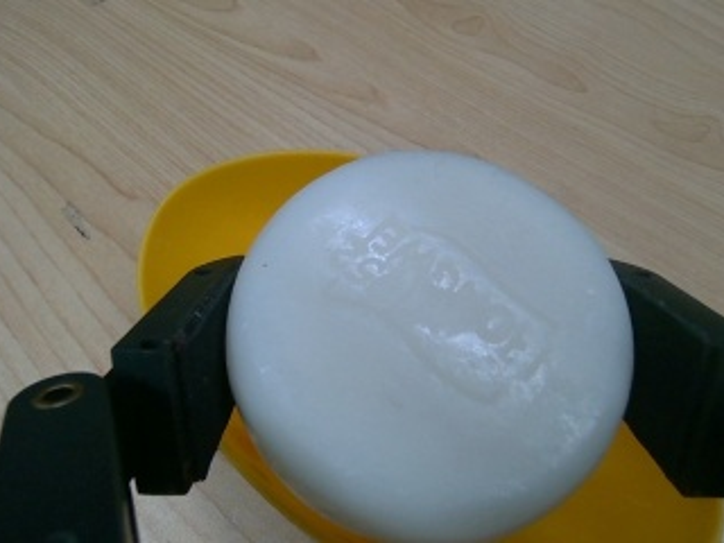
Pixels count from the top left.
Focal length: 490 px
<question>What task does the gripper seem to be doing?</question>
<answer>Picking up or placing a round object</answer>
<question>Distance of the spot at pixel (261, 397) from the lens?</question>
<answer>I'd estimate 0.07 metres.</answer>
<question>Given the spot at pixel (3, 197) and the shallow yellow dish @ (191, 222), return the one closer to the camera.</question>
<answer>The closer one is the shallow yellow dish @ (191, 222).</answer>
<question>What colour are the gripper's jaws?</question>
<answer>Black</answer>
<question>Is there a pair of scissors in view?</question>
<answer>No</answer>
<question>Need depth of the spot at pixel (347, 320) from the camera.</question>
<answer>Roughly 0.07 metres from the viewpoint.</answer>
